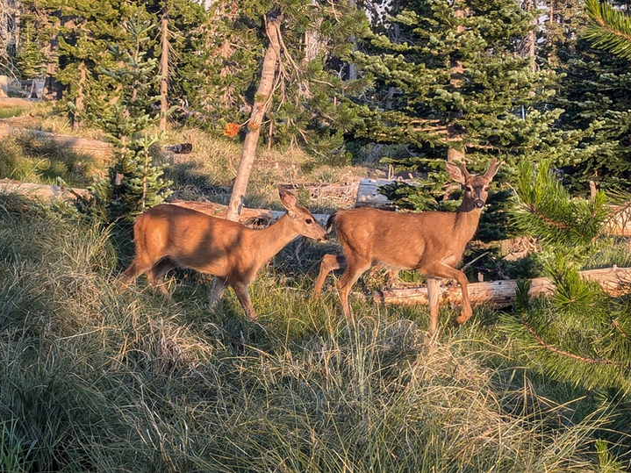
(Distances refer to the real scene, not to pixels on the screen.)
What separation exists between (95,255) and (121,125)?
190 cm

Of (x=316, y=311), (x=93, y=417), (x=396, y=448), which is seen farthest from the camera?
(x=316, y=311)

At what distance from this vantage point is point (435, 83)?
61.8 ft

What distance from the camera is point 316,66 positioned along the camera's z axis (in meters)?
18.8

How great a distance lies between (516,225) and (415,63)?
10.4 meters

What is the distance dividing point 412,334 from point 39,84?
67.8 m

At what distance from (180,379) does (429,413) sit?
2800mm

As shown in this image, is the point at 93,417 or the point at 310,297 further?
the point at 310,297

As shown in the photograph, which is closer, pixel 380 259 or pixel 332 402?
pixel 332 402

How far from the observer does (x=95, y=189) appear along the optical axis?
63.4 ft

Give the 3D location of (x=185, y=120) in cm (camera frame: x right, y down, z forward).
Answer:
(-368, -329, 4550)

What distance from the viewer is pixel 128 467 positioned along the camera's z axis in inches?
349

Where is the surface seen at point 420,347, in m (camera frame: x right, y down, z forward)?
(0.77, 0.81, 11.74)

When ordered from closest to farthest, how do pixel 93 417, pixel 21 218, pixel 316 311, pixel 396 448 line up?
pixel 396 448 → pixel 93 417 → pixel 316 311 → pixel 21 218

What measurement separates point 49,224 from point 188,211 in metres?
1.92

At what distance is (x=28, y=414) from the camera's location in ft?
32.7

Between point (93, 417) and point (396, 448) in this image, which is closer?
point (396, 448)

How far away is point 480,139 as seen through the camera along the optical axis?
18.8m

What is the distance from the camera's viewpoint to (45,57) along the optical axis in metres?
51.7

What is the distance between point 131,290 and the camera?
15258 mm

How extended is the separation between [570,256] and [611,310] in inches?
14.6

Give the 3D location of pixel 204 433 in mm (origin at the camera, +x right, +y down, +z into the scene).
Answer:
(-632, 1123, 9162)

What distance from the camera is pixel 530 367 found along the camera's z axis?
1309cm
